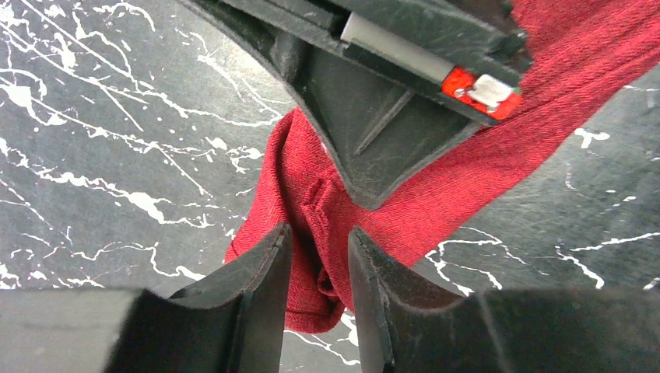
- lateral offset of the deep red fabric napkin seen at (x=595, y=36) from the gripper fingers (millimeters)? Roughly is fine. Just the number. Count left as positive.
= -94
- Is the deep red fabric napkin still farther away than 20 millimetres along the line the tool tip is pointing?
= Yep
